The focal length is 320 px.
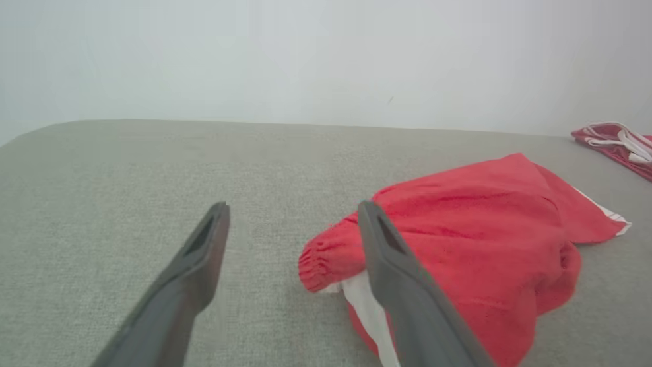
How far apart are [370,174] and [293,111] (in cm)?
35.1

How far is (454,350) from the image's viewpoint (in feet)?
0.209

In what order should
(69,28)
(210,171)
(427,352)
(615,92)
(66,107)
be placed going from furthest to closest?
1. (615,92)
2. (66,107)
3. (69,28)
4. (210,171)
5. (427,352)

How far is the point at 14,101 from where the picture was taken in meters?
0.529

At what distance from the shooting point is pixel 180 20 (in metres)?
0.533

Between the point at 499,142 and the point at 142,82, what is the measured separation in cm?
61.1

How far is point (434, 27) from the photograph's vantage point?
2.047 ft

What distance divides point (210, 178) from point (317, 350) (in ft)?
0.641

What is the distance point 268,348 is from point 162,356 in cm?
13.7

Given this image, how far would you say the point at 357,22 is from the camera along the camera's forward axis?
0.594 meters

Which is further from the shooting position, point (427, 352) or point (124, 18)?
point (124, 18)

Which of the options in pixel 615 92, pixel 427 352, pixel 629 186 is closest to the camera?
pixel 427 352

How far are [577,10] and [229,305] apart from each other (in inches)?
32.49

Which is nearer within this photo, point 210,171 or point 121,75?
point 210,171

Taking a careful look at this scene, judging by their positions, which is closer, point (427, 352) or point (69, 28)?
point (427, 352)

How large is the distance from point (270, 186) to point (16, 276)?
206 millimetres

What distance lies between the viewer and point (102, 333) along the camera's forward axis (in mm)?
167

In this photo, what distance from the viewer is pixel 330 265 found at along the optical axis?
16.4 cm

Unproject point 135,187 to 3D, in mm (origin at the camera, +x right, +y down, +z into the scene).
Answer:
(-179, 3, 281)

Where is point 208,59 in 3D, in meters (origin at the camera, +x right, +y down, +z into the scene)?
(-0.214, -0.226, 0.572)

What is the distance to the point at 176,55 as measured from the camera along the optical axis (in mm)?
556

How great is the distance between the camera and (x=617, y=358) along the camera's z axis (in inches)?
8.17

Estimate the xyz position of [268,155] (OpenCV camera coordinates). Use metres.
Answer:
(-0.065, -0.032, 0.361)
